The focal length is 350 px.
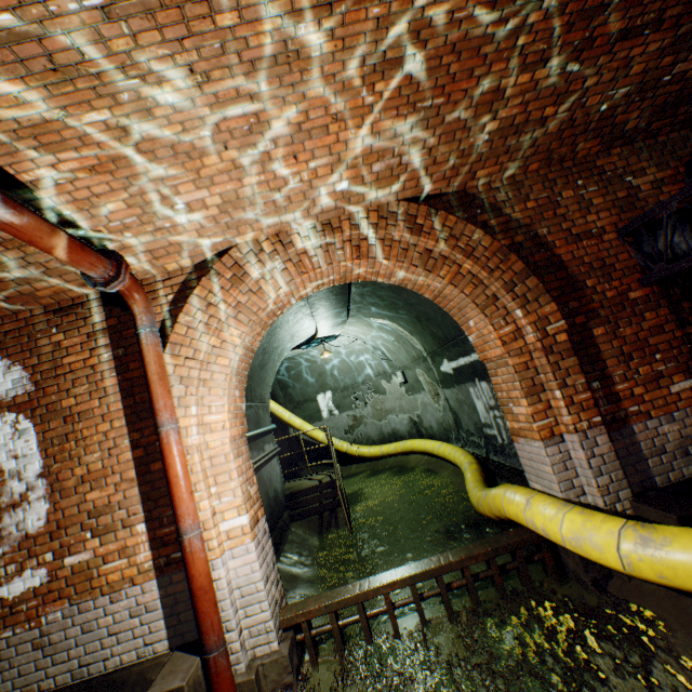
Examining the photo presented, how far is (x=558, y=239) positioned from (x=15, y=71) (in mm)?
4832

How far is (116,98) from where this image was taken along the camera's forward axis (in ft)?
7.40

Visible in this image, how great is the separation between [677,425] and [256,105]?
16.7ft

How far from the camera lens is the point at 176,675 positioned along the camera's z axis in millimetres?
2889

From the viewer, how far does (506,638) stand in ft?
11.3

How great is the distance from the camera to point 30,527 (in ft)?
11.5

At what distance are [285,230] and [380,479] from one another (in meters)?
9.09

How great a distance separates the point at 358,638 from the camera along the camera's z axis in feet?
12.8

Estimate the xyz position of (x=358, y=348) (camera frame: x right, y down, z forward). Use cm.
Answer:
(43, 9, 1199)

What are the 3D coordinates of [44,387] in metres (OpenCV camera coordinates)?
(-3.24, 0.45, 3.72)

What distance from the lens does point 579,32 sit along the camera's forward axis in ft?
9.17

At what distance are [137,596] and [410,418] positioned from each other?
9.21 metres

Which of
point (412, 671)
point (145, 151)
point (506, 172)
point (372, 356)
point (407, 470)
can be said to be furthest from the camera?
point (372, 356)

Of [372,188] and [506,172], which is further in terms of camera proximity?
[506,172]

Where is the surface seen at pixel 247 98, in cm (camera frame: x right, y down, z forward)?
(-72, -179, 251)

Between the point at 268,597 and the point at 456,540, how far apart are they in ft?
11.1

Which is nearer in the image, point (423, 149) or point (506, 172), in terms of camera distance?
point (423, 149)

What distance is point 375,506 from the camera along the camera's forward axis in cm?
865

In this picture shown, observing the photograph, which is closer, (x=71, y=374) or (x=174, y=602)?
(x=174, y=602)

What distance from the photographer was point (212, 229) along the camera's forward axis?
3584mm

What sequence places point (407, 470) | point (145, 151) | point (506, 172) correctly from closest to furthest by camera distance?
point (145, 151)
point (506, 172)
point (407, 470)

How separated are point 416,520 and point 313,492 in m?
2.63

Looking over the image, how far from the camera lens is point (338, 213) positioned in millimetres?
3891
